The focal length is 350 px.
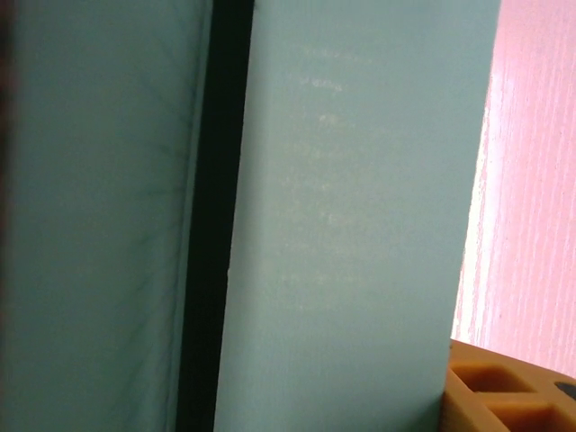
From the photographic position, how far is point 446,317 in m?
0.06

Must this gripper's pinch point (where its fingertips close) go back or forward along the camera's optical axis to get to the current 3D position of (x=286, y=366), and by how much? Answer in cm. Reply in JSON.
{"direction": "back", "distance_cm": 3.4}

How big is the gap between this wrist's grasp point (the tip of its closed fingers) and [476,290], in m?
0.11

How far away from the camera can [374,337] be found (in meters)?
0.06

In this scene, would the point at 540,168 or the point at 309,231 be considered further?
the point at 540,168

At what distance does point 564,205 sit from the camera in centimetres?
15.8

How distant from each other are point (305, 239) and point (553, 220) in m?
0.15

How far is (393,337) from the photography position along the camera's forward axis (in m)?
0.06

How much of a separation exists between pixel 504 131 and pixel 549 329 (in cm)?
9.4

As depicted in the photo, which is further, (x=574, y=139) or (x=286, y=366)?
(x=574, y=139)

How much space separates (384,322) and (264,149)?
3.5 centimetres

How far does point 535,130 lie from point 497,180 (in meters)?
0.03

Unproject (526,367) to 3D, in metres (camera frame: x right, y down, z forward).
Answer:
(0.047, 0.030, 0.068)

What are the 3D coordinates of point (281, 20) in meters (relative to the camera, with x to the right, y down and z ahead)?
(-0.001, -0.029, 0.053)

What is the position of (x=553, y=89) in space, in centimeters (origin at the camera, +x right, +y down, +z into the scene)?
(11.8, -5.6, 15.3)

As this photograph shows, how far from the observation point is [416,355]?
0.199 ft

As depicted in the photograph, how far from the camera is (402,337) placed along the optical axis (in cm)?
6.0

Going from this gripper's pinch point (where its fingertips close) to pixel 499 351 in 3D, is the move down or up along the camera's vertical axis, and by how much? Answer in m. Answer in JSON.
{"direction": "down", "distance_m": 0.029}

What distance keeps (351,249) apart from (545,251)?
0.15 metres

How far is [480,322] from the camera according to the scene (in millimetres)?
162

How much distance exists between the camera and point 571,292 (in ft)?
0.53

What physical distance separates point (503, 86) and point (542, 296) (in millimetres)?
97

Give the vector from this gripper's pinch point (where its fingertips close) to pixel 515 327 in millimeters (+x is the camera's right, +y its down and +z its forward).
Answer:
(105, 17, 69)

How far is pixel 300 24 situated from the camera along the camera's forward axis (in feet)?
0.17

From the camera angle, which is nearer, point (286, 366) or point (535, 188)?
point (286, 366)
